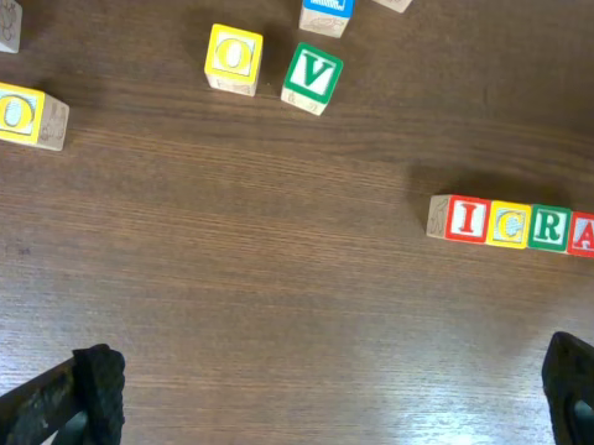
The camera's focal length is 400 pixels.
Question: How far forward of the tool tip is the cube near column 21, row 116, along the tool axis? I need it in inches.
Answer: approximately 6.1 in

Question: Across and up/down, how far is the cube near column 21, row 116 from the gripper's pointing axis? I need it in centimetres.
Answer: left: 16.7 cm; up: 2.8 cm

